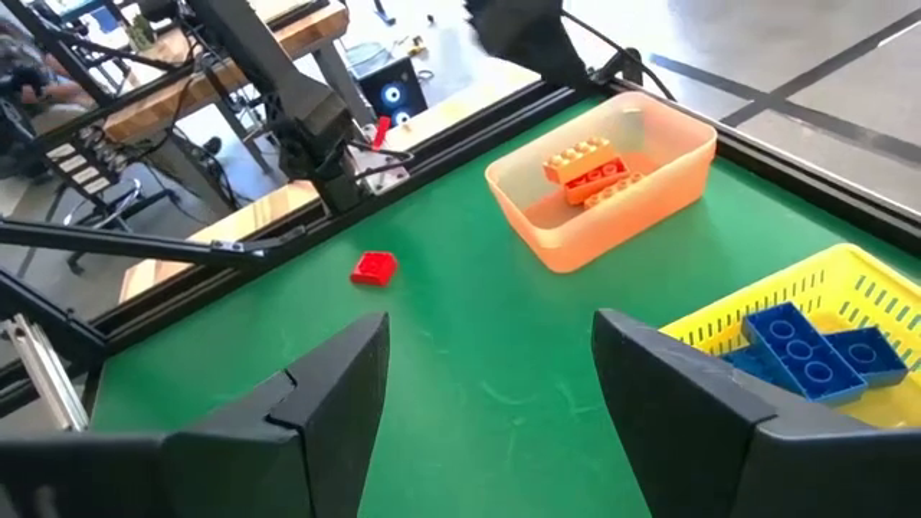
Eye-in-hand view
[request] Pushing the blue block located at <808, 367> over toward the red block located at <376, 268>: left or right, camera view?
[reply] left
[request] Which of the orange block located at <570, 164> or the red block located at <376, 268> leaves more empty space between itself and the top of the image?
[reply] the red block
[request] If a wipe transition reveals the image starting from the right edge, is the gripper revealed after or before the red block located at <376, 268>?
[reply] before
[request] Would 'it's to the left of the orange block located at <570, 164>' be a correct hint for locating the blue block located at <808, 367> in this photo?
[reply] no
